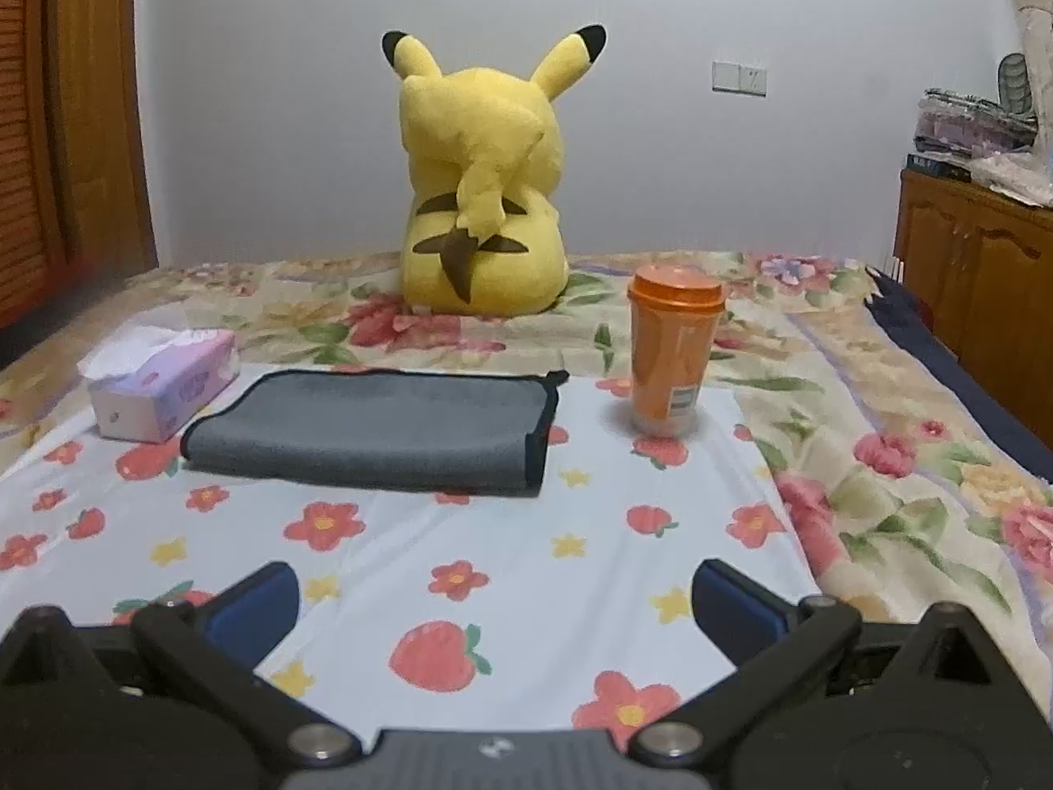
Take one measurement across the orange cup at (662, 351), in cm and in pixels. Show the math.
Real span ≈ 6.5 cm
Opposite edges: (632, 351), (710, 351)
Span in pixels = 710 − 632 = 78 px
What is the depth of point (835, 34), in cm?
129.7
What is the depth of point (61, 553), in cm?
34.6
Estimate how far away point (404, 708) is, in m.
0.266
